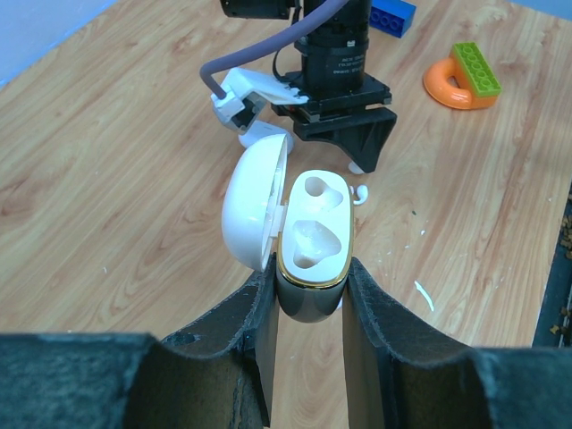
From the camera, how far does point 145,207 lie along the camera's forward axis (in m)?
0.442

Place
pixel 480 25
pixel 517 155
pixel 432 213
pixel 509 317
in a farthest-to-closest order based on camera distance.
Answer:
pixel 480 25 → pixel 517 155 → pixel 432 213 → pixel 509 317

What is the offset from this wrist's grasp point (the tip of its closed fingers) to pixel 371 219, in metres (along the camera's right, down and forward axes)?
(0.085, -0.013, 0.277)

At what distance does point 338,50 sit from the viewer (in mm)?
321

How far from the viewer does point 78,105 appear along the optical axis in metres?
0.519

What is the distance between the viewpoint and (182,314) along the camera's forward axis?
382 millimetres

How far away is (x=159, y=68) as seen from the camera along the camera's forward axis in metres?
0.551

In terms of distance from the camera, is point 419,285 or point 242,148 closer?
point 419,285

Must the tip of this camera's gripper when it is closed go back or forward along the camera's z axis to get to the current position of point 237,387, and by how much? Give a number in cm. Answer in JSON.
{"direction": "back", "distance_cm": 8.6}

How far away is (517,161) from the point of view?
0.457m

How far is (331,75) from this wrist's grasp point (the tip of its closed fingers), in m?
0.234

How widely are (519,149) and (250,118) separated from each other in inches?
13.78

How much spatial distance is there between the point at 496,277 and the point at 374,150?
18.5cm

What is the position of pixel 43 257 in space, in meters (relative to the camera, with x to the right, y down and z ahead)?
(-0.250, 0.045, 0.417)

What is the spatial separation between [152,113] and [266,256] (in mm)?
446

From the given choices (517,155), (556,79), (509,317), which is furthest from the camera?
(556,79)

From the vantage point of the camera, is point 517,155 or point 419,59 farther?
point 419,59

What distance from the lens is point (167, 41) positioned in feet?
1.895

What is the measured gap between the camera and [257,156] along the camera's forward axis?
0.115 metres

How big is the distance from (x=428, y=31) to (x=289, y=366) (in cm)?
52.7

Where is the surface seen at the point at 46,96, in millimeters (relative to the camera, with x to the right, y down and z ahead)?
(-312, -155, 529)

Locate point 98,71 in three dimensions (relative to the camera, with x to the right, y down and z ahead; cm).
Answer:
(-25.5, -19.7, 55.0)

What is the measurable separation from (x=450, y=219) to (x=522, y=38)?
1.192 ft

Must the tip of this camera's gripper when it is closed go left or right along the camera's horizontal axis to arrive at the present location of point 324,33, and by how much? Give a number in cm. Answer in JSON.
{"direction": "right", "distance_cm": 2.2}

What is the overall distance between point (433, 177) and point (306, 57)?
0.215 m

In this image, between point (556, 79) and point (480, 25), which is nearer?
point (556, 79)

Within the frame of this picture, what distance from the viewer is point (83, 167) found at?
471 mm
